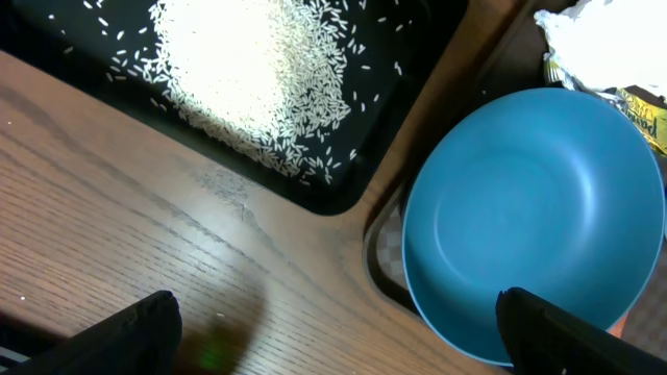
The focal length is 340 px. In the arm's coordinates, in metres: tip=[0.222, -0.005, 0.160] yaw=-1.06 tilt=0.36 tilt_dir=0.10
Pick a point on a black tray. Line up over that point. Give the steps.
Black tray: pixel (33, 40)
Where the gripper would land: (303, 209)
Gap right in the image ≈ -0.177 m
Gap up in the image ≈ 0.112 m
Image right, in the arm's axes = (cos(yaw), sin(yaw)) = (cos(-1.06), sin(-1.06)) = (0.489, -0.872)
Image up, in the arm's axes = (-sin(yaw), cos(yaw)) = (0.872, 0.489)
Move = gap right · image right + gap up · image up = -0.177 · (0.489, -0.872) + 0.112 · (0.872, 0.489) = (0.011, 0.209) m
Target = tip + move = (0.222, -0.005) + (0.011, 0.209) = (0.233, 0.204) m
Length of the move = √(0.011² + 0.209²) = 0.209 m
Lined up before moving (within 0.02 m)? 0.209 ≥ 0.02, so no
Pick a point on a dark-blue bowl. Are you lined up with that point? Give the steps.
Dark-blue bowl: pixel (536, 211)
Where the gripper would land: (303, 209)
Gap right in the image ≈ 0.197 m
Gap up in the image ≈ -0.008 m
Image right, in the arm's axes = (cos(yaw), sin(yaw)) = (cos(-1.06), sin(-1.06)) = (0.489, -0.872)
Image up, in the arm's axes = (-sin(yaw), cos(yaw)) = (0.872, 0.489)
Move = gap right · image right + gap up · image up = 0.197 · (0.489, -0.872) + (-0.008) · (0.872, 0.489) = (0.089, -0.176) m
Target = tip + move = (0.222, -0.005) + (0.089, -0.176) = (0.311, -0.181) m
Length of the move = √(0.089² + (-0.176)²) = 0.197 m
Lined up (within 0.02 m)? 0.197 ≥ 0.02, so no
